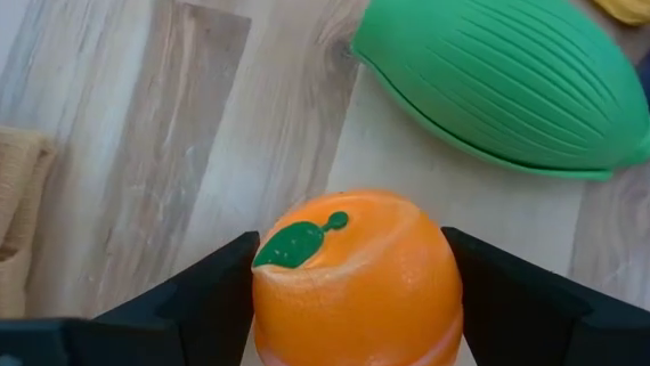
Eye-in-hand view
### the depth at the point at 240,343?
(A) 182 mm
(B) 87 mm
(B)

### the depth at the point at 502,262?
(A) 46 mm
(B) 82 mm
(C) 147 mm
(B)

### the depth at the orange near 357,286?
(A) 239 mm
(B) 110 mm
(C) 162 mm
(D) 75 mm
(D)

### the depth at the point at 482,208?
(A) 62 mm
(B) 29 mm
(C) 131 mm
(C)

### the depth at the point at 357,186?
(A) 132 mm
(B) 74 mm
(A)

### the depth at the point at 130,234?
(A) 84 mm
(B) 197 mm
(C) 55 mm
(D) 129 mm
(D)

